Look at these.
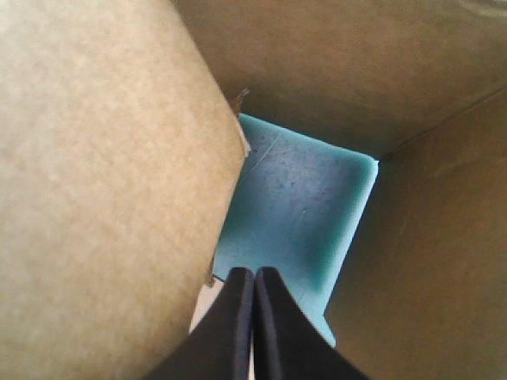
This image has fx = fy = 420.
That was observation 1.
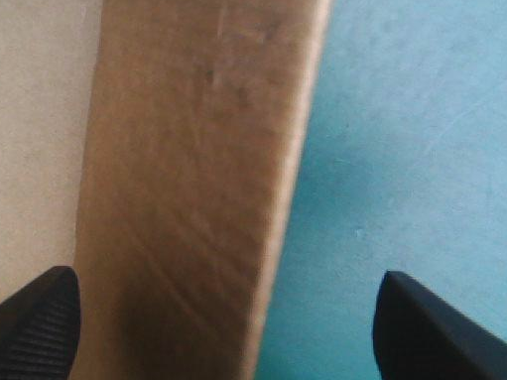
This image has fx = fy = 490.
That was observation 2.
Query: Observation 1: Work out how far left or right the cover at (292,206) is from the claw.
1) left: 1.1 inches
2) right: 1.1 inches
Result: 2
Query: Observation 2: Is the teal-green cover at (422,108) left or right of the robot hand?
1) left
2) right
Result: 2
